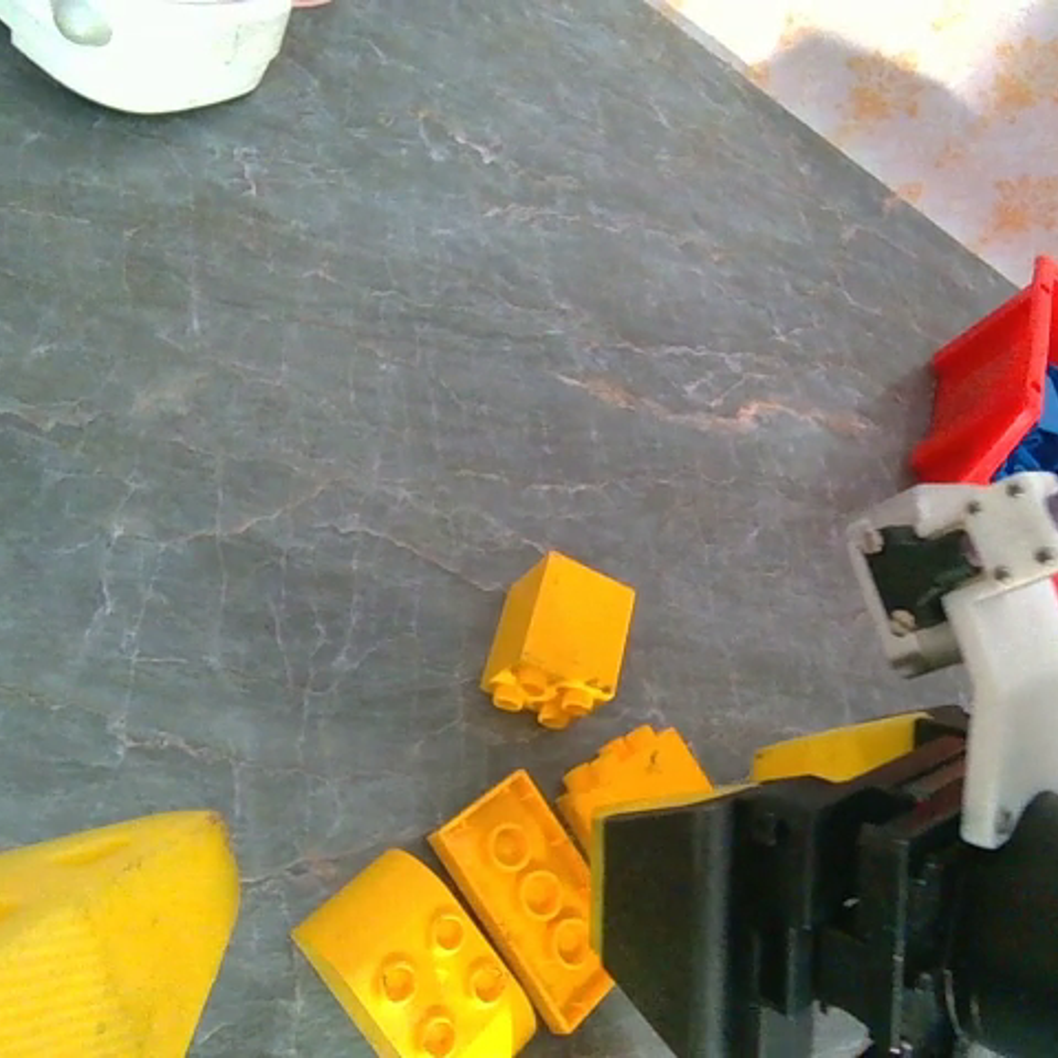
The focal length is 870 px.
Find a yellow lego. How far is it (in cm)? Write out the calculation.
Location: (560, 633)
Edges: (538, 719), (583, 567)
Apparent size = √((583 − 538)² + (719 − 567)²) = 159 px
Real size ≈ 5.0 cm
Depth = focal length × real size ÷ apparent size = 870 × 5.0 ÷ 159 = 27.4 cm
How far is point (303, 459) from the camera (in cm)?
27.2
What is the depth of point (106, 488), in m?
0.24
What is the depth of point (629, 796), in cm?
25.0
